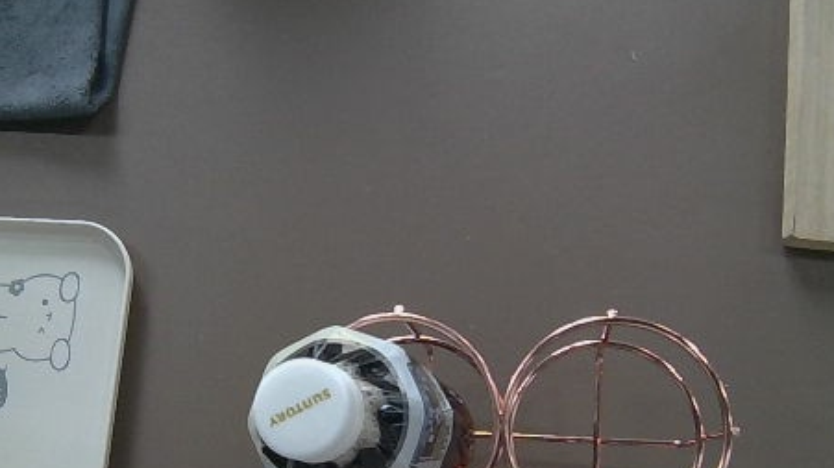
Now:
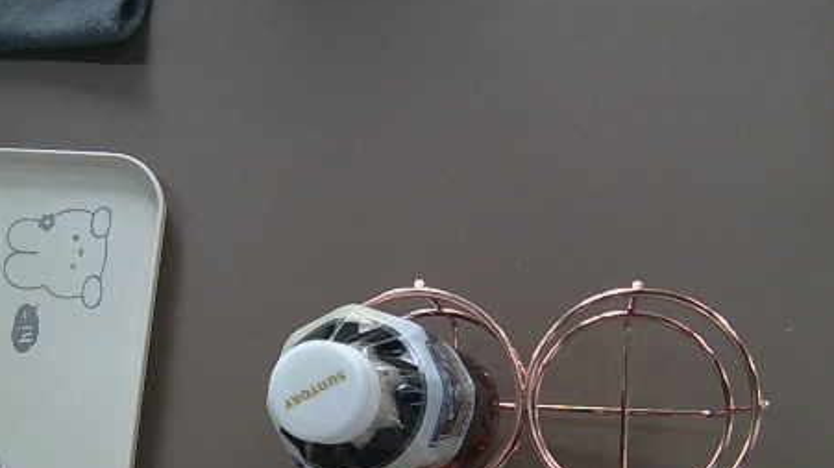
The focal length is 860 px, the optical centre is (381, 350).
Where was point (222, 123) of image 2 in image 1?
[188, 191]
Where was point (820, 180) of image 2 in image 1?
[750, 244]
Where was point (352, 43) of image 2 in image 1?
[311, 116]
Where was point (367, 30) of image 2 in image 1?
[325, 104]
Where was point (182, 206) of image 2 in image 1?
[148, 269]
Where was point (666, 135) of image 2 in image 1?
[607, 203]
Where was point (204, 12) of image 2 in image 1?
[170, 86]
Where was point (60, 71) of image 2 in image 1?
[30, 141]
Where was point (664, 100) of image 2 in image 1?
[605, 171]
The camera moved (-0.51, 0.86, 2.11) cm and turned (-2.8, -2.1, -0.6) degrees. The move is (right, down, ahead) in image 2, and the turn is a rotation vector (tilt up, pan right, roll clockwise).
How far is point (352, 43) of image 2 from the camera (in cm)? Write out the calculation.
Same point in image 1: (311, 116)
Lens distortion: small
With the camera's turn undone = (311, 116) rotated by (2.8, 2.1, 0.6) degrees = (345, 70)
Disparity in y = 70 − 43 = 27 px
Pixels from centre = 70 − 350 = -280 px
Depth = (focal length × move down − pixels from centre × move ahead) / disparity = (860 × 0.86 − (-280) × 2.11) / 27 = (739.6 − (-590.8)) / 27 = 1330.4 / 27 = 49.3 cm
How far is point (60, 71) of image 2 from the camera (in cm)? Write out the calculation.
Same point in image 1: (30, 141)
Lens distortion: small
With the camera's turn undone = (30, 141) rotated by (2.8, 2.1, 0.6) degrees = (64, 96)
Disparity in y = 96 − 71 = 25 px
Pixels from centre = 96 − 350 = -254 px
Depth = (focal length × move down − pixels from centre × move ahead) / disparity = (860 × 0.86 − (-254) × 2.11) / 25 = (739.6 − (-535.94)) / 25 = 1275.54 / 25 = 51.0 cm
